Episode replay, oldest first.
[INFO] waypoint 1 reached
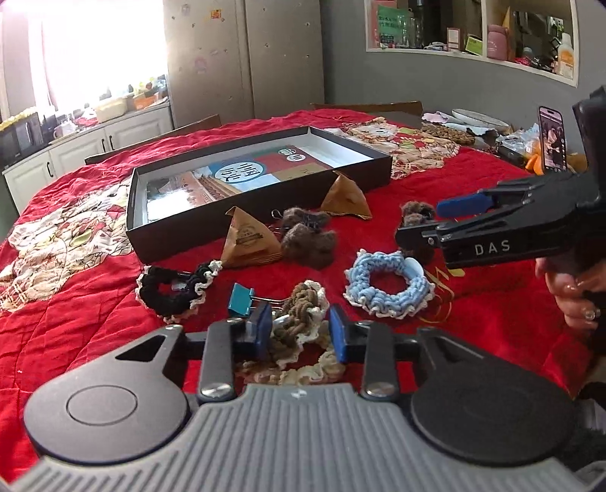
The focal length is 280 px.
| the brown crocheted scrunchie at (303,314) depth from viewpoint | 14.3 cm |
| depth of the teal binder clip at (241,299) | 20.1 cm |
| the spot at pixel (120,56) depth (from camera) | 147.2 cm |
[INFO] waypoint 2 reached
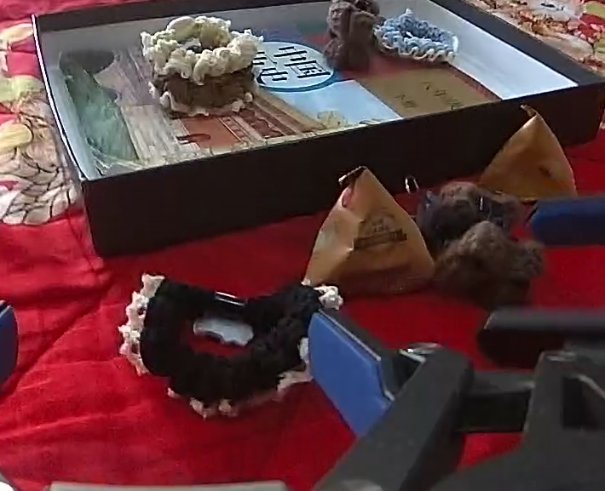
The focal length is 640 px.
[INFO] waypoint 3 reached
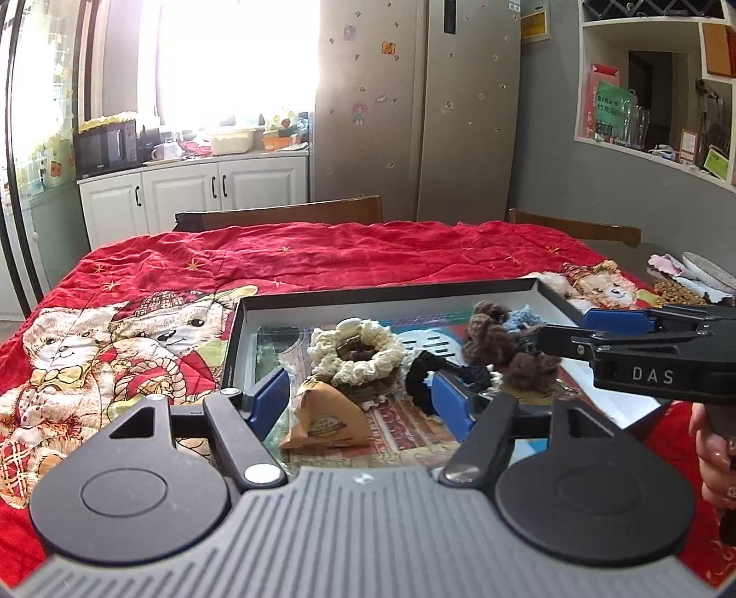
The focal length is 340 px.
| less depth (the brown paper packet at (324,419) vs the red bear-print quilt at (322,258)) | the brown paper packet |
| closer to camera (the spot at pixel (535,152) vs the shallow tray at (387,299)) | the shallow tray at (387,299) |
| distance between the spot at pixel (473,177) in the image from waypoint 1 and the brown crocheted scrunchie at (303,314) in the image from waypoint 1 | 38.7 cm |
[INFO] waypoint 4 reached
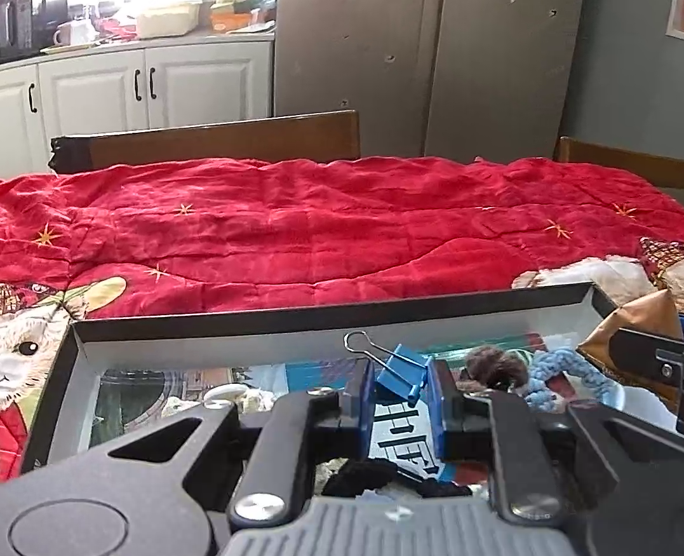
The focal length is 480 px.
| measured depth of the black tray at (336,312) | 25.5 cm |
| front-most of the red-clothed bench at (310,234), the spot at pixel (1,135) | the red-clothed bench at (310,234) |
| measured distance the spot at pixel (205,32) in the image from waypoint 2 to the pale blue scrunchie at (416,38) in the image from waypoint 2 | 15.3 cm |
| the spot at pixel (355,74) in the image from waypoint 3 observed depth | 114.2 cm |
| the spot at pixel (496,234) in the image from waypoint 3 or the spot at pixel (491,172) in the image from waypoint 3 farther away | the spot at pixel (491,172) in the image from waypoint 3 |
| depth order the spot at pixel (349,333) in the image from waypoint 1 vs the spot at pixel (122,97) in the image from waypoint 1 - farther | the spot at pixel (122,97) in the image from waypoint 1 |
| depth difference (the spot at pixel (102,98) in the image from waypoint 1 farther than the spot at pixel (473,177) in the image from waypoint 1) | 115.7 cm |
